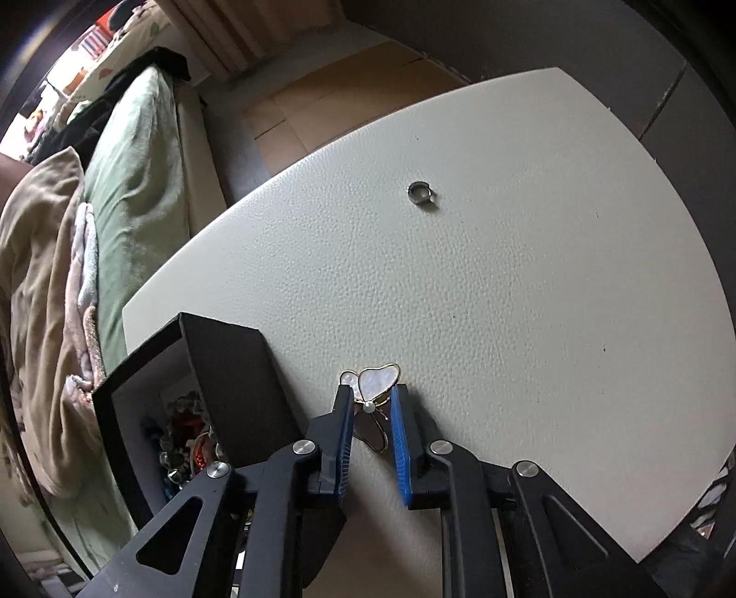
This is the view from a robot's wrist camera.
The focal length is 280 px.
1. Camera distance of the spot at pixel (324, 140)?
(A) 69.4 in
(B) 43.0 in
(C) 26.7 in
(C)
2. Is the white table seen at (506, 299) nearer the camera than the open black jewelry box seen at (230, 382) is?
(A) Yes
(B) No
(B)
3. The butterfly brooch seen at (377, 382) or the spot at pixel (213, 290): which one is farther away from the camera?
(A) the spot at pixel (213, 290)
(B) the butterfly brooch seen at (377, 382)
(A)
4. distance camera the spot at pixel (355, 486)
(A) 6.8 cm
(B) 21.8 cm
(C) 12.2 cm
(C)
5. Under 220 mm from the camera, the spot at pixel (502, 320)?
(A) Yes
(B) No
(A)
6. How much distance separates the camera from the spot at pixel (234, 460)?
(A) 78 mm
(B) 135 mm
(A)
